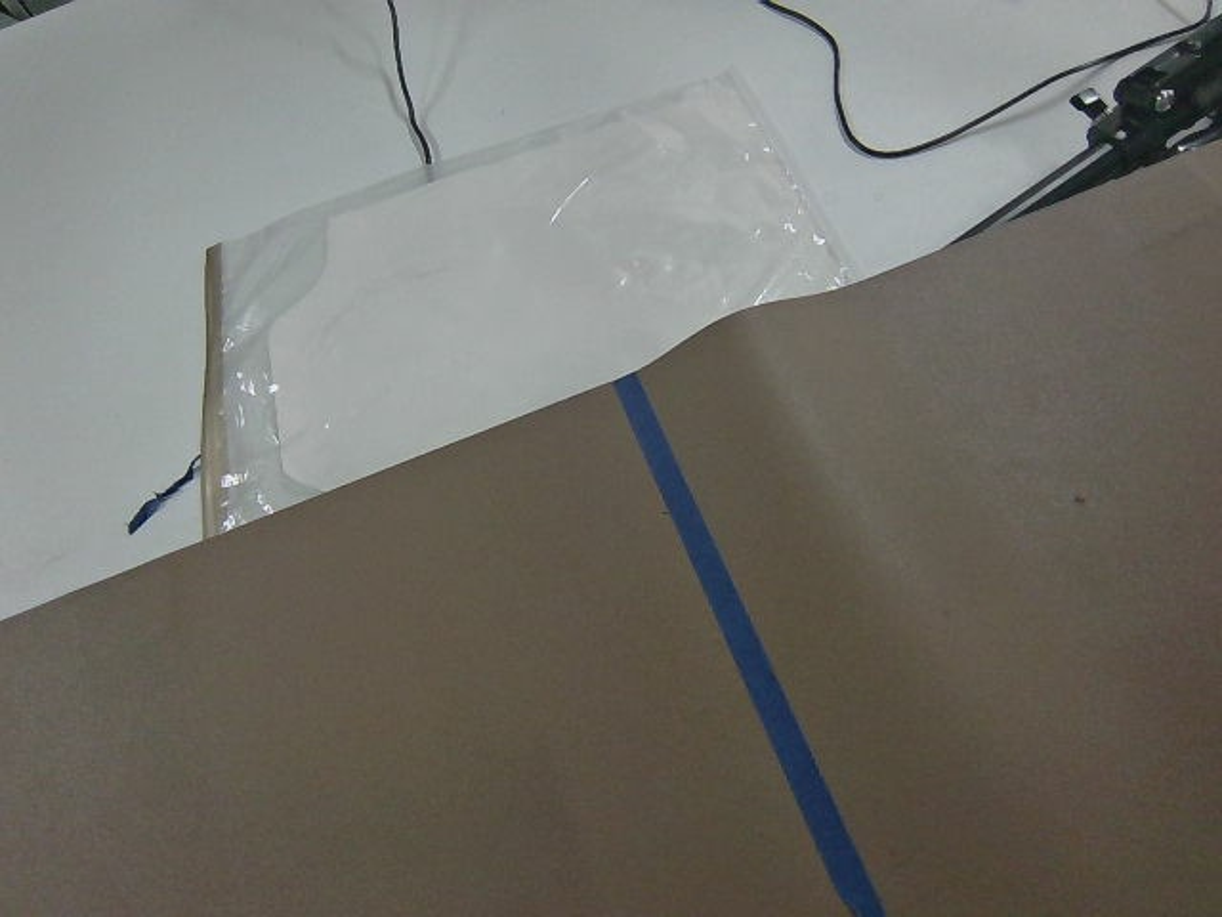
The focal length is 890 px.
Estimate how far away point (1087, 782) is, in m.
0.25
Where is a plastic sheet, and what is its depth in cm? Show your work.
Location: (455, 297)
Edges: (206, 393), (787, 168)
Size in pixels = √((787 − 206)² + (393 − 168)²) = 623 px
Actual size ≈ 37.5 cm
Distance = focal length × actual size / size in pixels = 890 × 37.5 / 623 = 53.6 cm
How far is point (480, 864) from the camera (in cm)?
27.5
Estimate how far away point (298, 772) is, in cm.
30.0
